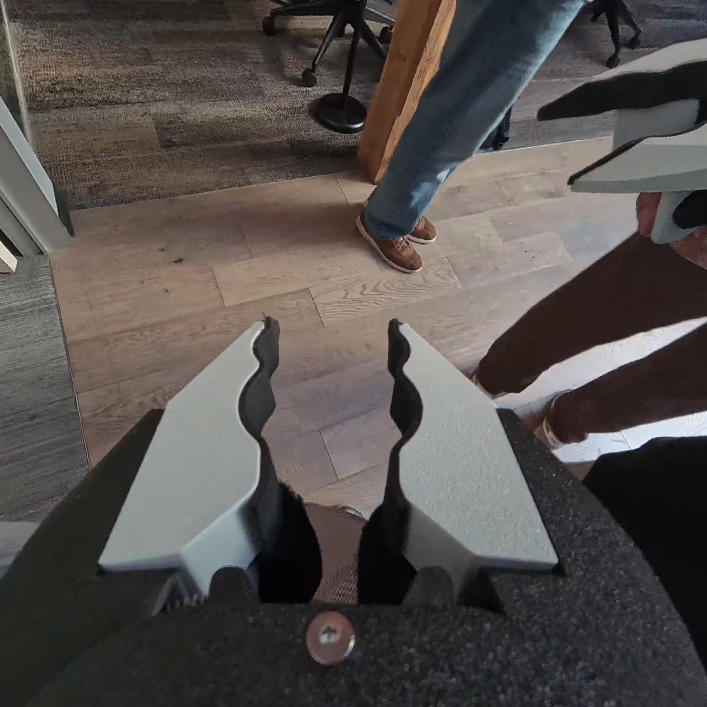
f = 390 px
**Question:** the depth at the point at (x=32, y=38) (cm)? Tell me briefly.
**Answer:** Depth: 161.2 cm.

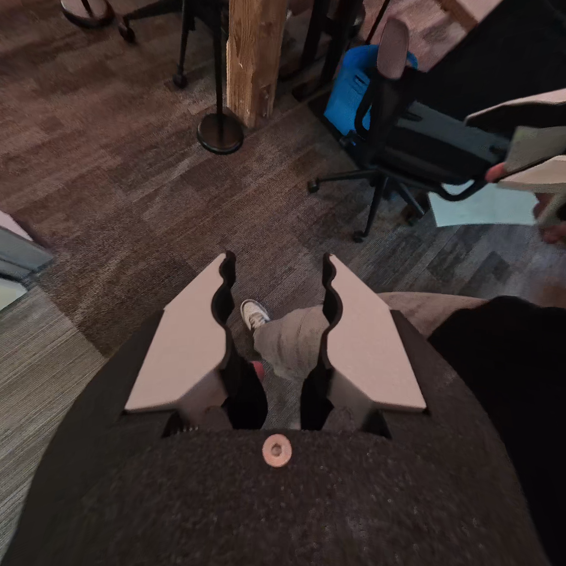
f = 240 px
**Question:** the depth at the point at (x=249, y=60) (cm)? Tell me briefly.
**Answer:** Depth: 106.8 cm.

